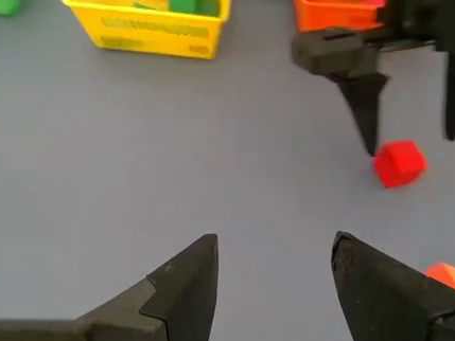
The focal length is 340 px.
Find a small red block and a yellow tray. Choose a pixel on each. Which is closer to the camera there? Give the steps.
Small red block: at (400, 163), depth ≈ 28.4 cm
Yellow tray: at (126, 28), depth ≈ 33.3 cm
Comparison: 28.4 < 33.3
Closer to the camera: small red block
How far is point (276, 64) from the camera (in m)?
0.374
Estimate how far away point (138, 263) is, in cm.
25.5
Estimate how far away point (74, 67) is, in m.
0.348
